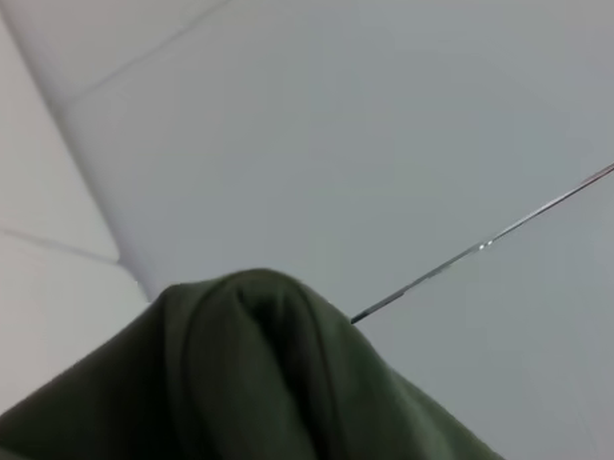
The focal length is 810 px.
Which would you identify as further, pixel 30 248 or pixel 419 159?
pixel 419 159

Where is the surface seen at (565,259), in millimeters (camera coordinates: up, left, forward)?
(-29, -251, 795)

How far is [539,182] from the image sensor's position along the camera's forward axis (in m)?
0.810

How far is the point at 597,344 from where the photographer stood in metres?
0.778

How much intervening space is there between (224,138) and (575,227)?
37.3cm

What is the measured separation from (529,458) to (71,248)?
48.0cm

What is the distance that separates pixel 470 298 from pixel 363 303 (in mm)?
106

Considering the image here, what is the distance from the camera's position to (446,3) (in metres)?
0.855

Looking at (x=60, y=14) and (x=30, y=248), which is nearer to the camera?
(x=30, y=248)

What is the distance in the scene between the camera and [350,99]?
86.1 cm

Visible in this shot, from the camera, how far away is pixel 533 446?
776 mm

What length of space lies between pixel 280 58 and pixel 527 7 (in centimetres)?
25.7

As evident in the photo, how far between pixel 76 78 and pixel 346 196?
341 millimetres

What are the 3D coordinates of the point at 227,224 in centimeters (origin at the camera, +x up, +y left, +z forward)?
(0.6, 8.5, 86.9)

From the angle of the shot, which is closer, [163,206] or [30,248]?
[30,248]

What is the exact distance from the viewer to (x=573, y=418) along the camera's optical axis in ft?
2.536

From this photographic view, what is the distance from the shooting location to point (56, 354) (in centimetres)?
62.7

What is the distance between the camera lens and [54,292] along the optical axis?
2.251ft

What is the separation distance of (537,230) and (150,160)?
416 mm

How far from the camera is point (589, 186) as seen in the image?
2.627 feet

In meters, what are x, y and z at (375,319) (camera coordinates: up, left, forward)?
(-0.091, -0.070, 0.822)
